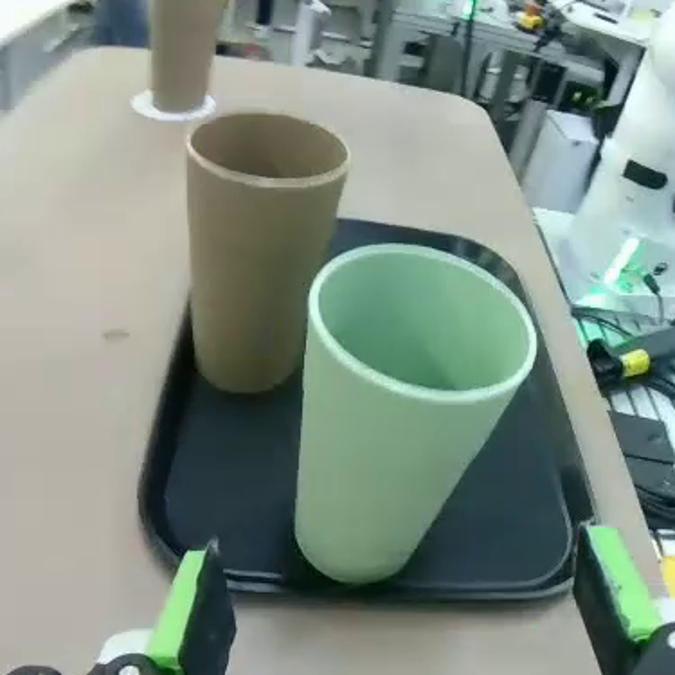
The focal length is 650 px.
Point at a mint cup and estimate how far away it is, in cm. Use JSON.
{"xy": [409, 407], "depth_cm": 20.9}
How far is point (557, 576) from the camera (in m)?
0.341
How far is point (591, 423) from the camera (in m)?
0.449
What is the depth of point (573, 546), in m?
0.363
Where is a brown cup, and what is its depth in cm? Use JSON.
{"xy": [260, 245], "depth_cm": 30.6}
